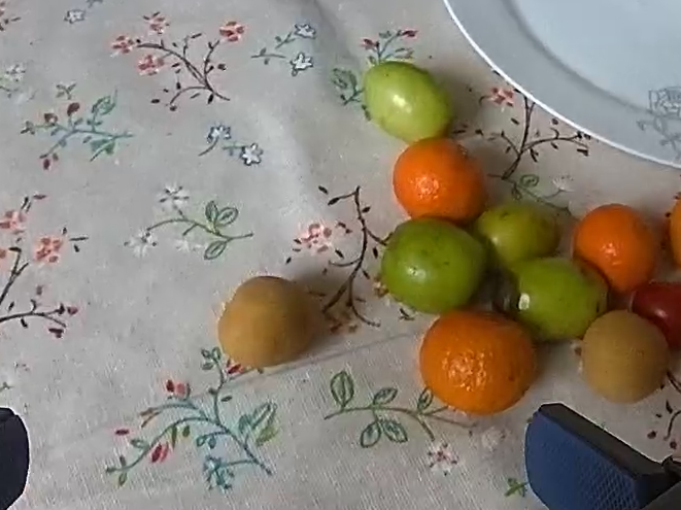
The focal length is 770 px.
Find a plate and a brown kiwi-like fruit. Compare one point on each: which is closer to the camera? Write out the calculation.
Plate: at (628, 11), depth ≈ 32.3 cm
Brown kiwi-like fruit: at (268, 324), depth ≈ 21.9 cm
Comparison: 21.9 < 32.3
Closer: brown kiwi-like fruit
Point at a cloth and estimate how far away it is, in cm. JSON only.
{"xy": [22, 137], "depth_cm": 28.3}
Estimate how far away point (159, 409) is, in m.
0.221
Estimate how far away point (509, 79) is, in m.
0.281
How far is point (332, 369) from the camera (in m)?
0.228
